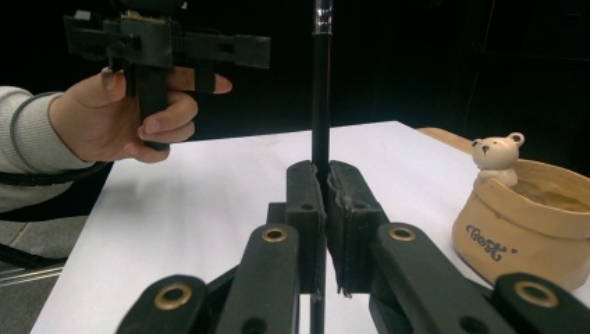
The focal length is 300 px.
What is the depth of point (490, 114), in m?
1.300
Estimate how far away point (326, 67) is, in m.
0.082
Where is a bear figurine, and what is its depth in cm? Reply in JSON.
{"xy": [494, 149], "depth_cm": 20.6}
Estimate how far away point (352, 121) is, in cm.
124.3
